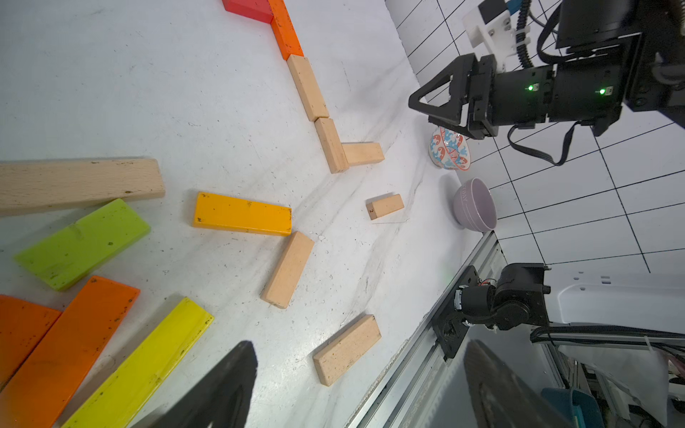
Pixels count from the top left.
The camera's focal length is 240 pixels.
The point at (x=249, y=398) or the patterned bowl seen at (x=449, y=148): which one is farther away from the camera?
The farther one is the patterned bowl seen at (x=449, y=148).
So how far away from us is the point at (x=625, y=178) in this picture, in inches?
18.8 in.
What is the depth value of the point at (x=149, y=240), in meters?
Looks like 0.197 m.
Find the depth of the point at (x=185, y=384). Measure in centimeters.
That's 18.9 cm.
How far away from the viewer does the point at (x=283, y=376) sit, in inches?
Looks like 9.3 in.
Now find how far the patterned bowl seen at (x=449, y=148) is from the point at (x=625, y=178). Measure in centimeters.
Around 34.1 cm.
